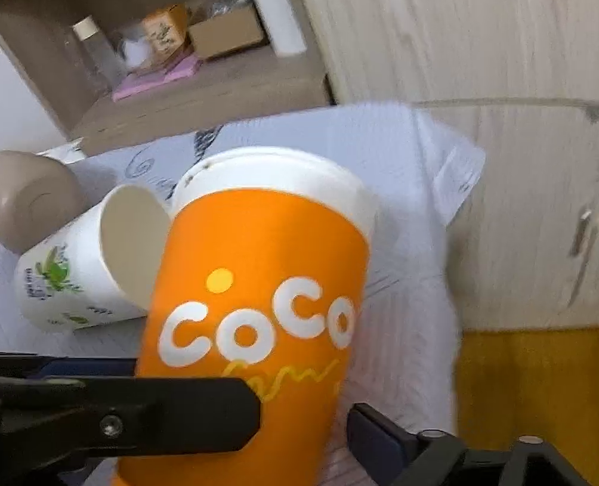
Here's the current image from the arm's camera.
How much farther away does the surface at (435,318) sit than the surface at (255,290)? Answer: ~2.2 in
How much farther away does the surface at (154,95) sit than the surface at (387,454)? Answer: ~23.4 in
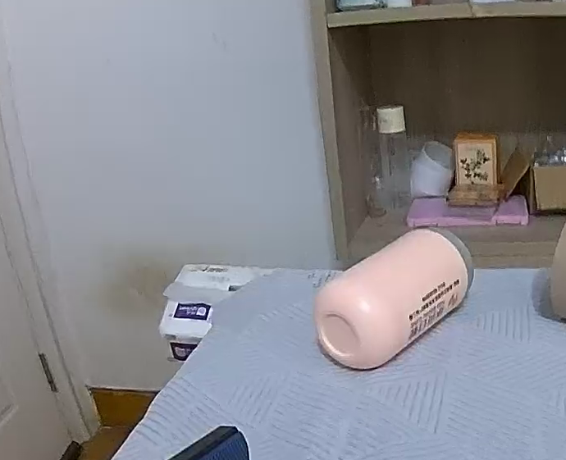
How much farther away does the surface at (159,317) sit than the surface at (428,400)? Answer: ~43.6 in
